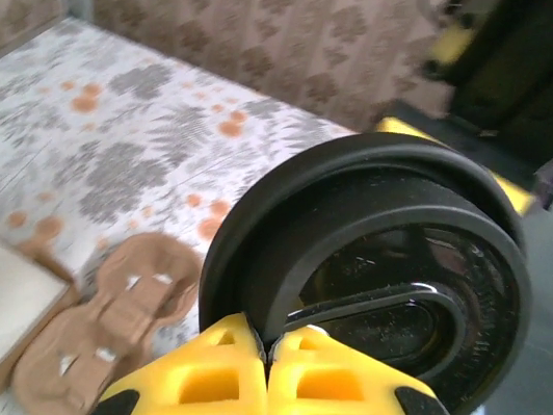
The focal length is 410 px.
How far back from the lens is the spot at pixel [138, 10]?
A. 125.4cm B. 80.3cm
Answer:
B. 80.3cm
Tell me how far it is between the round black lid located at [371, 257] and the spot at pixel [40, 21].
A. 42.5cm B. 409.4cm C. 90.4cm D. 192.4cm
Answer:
C. 90.4cm
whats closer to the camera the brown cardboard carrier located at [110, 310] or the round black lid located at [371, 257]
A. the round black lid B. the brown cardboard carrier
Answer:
A. the round black lid
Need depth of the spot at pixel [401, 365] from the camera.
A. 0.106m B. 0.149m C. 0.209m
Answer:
A. 0.106m
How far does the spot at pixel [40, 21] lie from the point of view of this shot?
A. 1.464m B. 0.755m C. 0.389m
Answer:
B. 0.755m
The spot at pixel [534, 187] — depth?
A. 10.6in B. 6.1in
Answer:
B. 6.1in
